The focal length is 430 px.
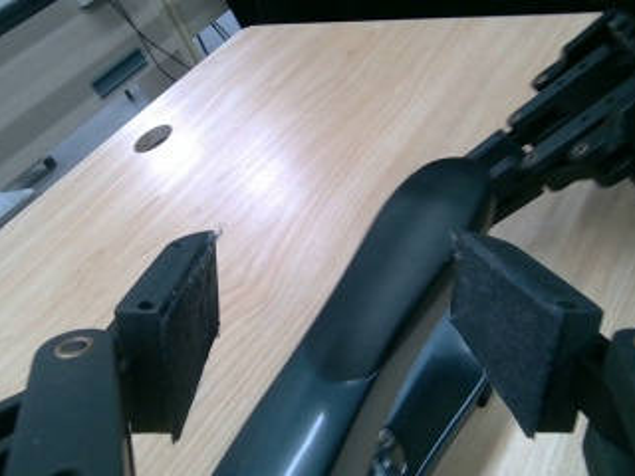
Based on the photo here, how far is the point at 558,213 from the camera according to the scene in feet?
0.828

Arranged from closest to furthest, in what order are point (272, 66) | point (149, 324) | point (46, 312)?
1. point (149, 324)
2. point (46, 312)
3. point (272, 66)

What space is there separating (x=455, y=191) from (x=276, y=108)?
0.325m

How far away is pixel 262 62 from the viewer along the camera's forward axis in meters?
0.524

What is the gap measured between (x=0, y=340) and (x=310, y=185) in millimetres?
284

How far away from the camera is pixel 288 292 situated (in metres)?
0.277

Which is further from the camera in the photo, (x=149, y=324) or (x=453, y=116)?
(x=453, y=116)

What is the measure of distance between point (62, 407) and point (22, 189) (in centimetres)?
214.6

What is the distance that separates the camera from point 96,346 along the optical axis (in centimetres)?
6.4

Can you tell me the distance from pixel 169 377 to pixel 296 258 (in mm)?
223

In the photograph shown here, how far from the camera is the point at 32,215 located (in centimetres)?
45.8

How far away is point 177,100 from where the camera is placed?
21.15 inches

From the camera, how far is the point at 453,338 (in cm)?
20.9

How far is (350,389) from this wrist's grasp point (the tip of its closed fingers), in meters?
0.039

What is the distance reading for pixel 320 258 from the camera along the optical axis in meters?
0.287

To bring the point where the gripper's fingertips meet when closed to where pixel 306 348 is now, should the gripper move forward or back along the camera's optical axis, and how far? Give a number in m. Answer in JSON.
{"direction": "forward", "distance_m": 0.023}

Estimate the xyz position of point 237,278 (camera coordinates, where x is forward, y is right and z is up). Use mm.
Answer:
(299, -57, -28)

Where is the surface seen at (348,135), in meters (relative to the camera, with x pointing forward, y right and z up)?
(0.367, 0.025, 0.087)

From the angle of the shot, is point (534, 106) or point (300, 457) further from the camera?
point (534, 106)

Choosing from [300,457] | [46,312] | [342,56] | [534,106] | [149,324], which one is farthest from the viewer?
[342,56]

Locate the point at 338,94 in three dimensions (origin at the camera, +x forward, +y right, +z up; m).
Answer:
(0.416, 0.019, 0.139)

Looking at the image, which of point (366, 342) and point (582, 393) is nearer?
point (582, 393)

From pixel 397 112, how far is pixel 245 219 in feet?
0.514

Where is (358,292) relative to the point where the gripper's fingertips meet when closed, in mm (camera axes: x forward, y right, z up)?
(25, 10, -10)

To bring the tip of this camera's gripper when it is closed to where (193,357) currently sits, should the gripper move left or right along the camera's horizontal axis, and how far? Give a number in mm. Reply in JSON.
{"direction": "left", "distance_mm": 27}

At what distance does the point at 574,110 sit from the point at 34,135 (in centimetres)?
152.4

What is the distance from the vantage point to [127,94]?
7.176 ft
